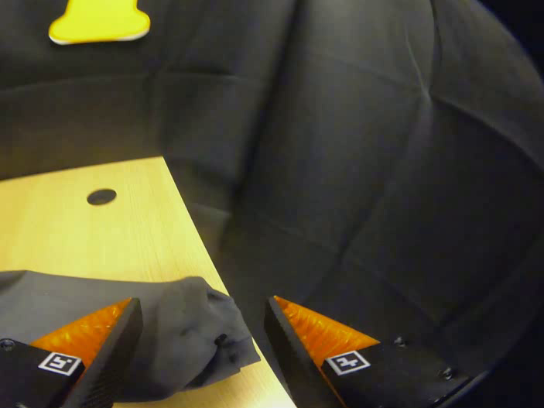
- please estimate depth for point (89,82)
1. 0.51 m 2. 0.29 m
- 2. 0.29 m
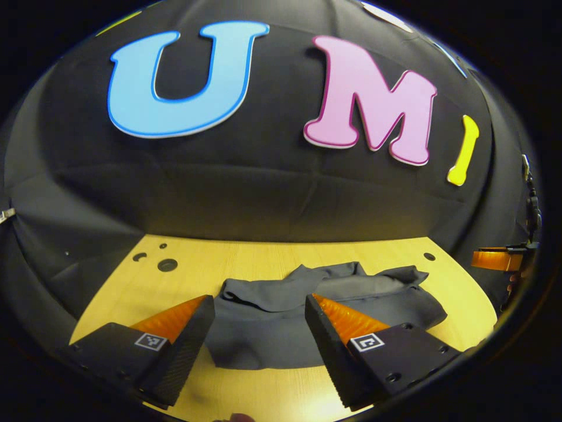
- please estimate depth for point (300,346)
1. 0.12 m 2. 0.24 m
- 2. 0.24 m
